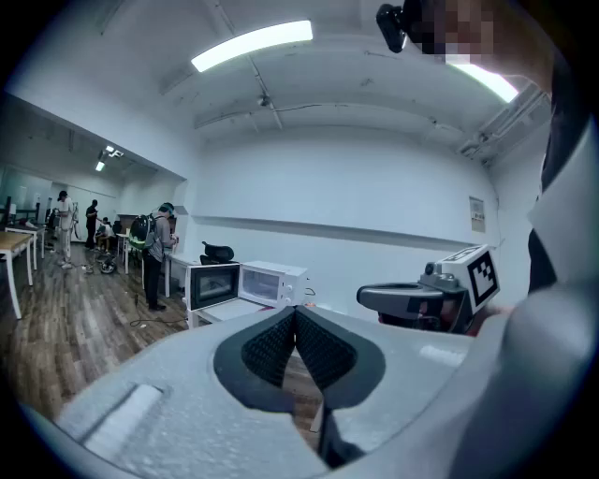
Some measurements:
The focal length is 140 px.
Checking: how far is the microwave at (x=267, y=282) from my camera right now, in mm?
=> Around 1166 mm
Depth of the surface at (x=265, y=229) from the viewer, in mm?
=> Around 2167 mm
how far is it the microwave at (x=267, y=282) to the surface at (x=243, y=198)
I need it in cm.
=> Around 154.3 cm
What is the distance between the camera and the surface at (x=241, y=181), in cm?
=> Around 220.3 cm
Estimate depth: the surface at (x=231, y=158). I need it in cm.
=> Around 231.0 cm
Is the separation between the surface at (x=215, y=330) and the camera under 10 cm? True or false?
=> True
